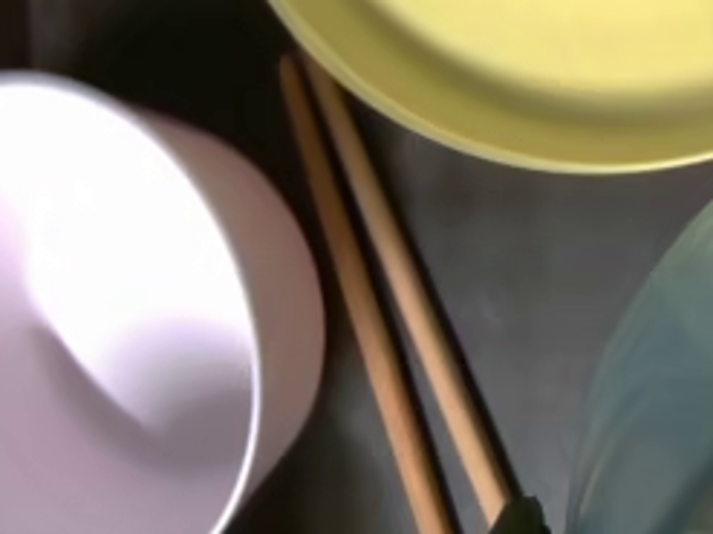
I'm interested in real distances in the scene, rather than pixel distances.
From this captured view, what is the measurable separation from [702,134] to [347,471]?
0.127 metres

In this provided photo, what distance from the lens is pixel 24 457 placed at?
27.0 centimetres

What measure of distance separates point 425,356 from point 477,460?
0.028 metres

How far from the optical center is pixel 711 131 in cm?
18.0

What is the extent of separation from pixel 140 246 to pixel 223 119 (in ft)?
0.143

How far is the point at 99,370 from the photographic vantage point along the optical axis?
285mm

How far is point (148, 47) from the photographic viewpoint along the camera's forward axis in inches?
10.25

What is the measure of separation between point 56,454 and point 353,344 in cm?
9.1

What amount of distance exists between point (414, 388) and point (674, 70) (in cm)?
10.1

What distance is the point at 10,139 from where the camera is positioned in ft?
0.785

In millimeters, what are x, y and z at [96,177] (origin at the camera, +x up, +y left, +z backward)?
(23, 65, -259)

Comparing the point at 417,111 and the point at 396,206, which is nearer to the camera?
the point at 417,111

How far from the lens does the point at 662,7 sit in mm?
189

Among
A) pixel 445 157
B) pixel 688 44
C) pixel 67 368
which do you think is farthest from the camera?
pixel 67 368

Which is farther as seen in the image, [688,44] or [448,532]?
[448,532]

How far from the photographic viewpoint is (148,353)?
0.275 meters

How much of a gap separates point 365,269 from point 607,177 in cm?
6.6

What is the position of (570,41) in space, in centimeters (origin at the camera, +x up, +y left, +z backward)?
(5.0, -4.7, -20.0)

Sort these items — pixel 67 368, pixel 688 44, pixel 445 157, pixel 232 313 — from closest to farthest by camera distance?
pixel 688 44
pixel 445 157
pixel 232 313
pixel 67 368

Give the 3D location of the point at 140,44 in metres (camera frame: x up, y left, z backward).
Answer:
(0.059, 0.055, -0.262)

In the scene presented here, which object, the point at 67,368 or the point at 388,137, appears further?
the point at 67,368

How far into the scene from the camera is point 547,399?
218 millimetres

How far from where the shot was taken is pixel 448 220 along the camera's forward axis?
0.735 ft
